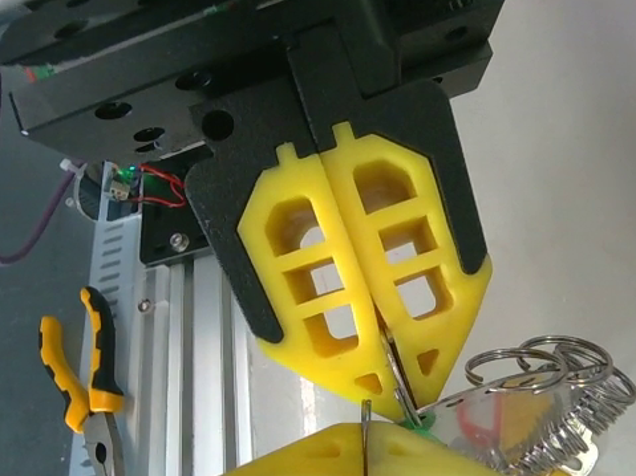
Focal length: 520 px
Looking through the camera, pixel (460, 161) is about 9.9 cm away.
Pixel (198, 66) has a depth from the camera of 9.8 cm.
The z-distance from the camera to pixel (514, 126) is 34.0 cm.
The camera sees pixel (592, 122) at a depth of 32.1 cm.
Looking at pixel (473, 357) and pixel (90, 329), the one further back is pixel (90, 329).
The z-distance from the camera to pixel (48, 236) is 44.1 cm.
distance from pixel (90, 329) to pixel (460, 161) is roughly 35.2 cm
